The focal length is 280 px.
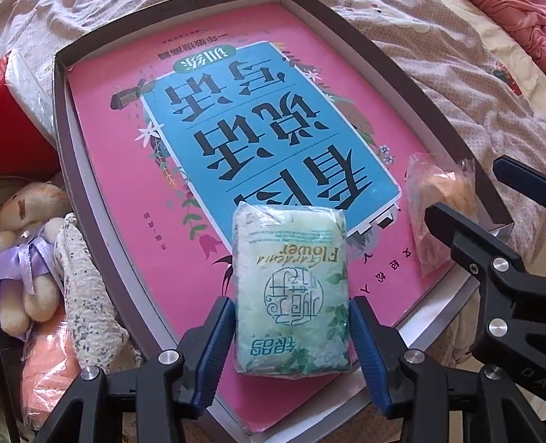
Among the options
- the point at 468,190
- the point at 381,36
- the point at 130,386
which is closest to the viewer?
the point at 130,386

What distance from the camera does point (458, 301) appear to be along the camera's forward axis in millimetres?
129

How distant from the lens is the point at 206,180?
156mm

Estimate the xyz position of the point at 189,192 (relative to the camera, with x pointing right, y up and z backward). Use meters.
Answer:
(-0.047, 0.017, -0.152)

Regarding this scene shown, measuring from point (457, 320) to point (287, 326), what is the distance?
0.430 feet

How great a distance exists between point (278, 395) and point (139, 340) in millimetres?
73

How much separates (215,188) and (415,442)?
0.481ft

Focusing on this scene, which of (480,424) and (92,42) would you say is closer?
(480,424)

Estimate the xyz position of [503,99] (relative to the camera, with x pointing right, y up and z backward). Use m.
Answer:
(0.274, 0.153, -0.227)

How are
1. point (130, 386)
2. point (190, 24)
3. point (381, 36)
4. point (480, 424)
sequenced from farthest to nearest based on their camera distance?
point (381, 36) → point (190, 24) → point (130, 386) → point (480, 424)

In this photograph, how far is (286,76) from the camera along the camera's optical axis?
190mm

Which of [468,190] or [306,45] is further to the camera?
[306,45]

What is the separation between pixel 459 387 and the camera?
0.056 m

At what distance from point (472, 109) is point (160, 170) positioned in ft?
0.936

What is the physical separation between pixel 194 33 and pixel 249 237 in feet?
0.628

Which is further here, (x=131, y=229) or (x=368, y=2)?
(x=368, y=2)

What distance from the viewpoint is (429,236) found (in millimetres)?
142

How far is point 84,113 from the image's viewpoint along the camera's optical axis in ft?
0.515

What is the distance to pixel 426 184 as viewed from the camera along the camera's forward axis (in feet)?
0.455

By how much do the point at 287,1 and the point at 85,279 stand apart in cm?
28.7

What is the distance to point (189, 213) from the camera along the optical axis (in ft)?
0.489

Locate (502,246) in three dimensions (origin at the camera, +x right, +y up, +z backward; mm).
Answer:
(94, -10, -86)

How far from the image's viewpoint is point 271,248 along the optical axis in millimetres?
117
